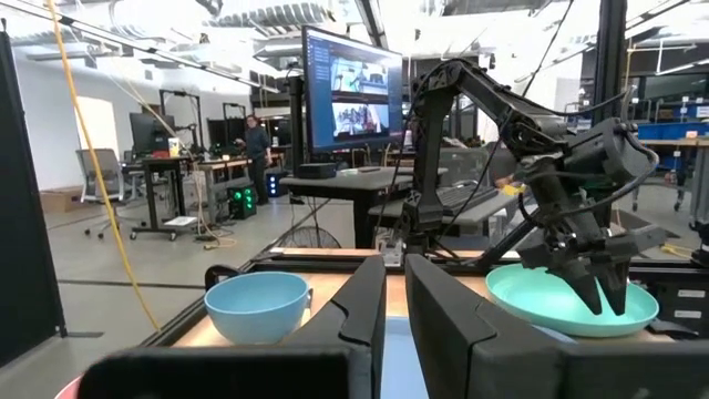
How far should the hand move laterally to line up with the blue bowl at <271, 310> (inches)? Just the number. Positive means left.
4.9
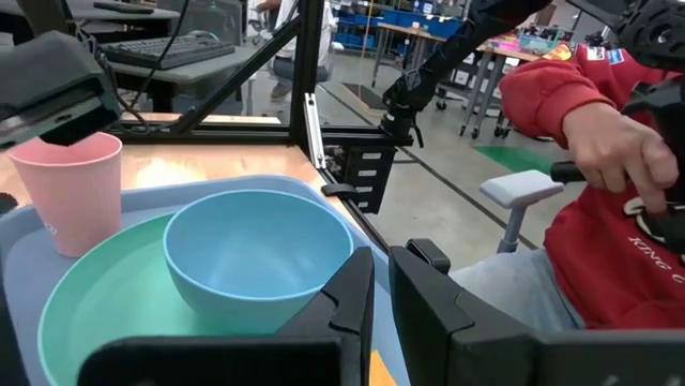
How far should the hand move laterally to line up with the pink cup at <70, 176> (inches)? Just the number. Count left as positive.
9.6
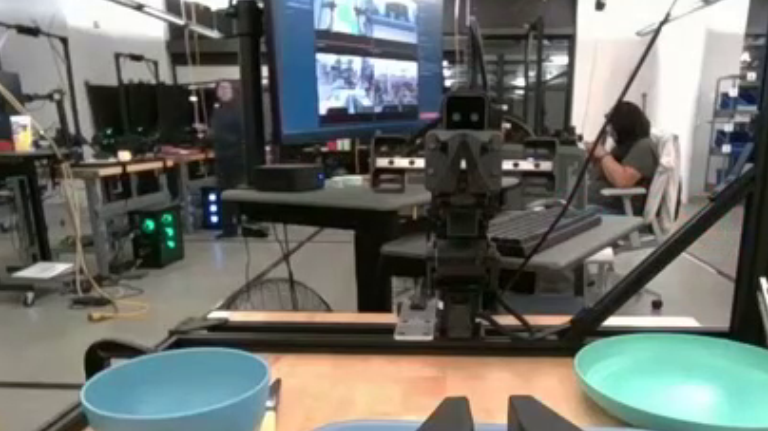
How far should the hand move laterally to line up with the blue bowl at <156, 428> (inches)? Just the number. Use signs: + is left.
8.3
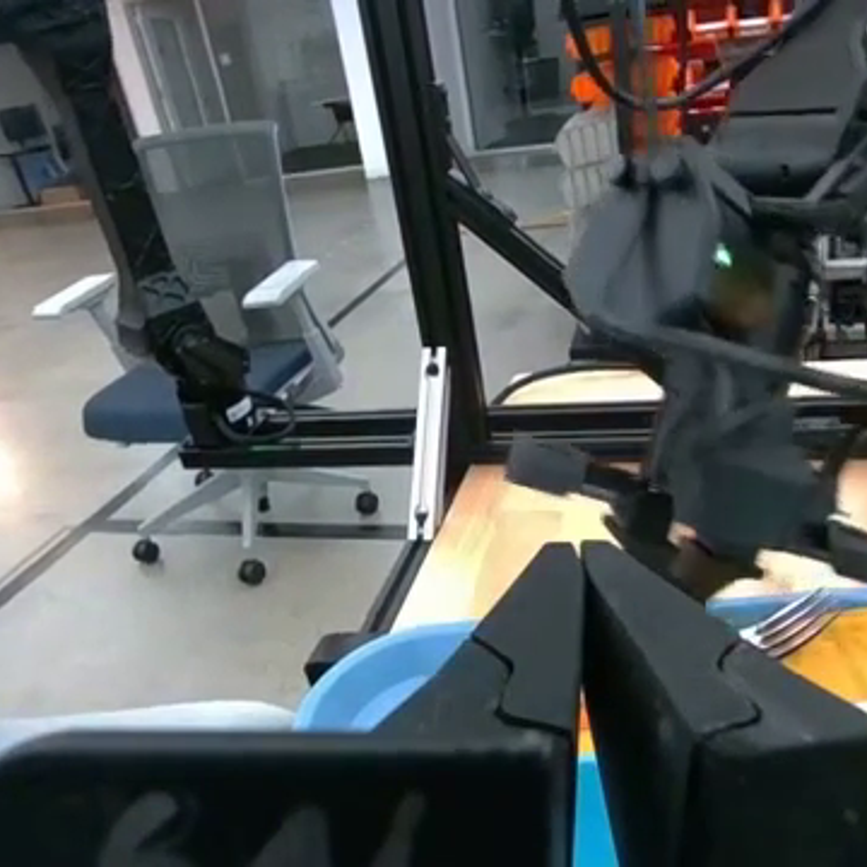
How far should the hand move laterally to line up with the fork at <807, 615> (inches)? Just the number. Count left as positive.
-6.2
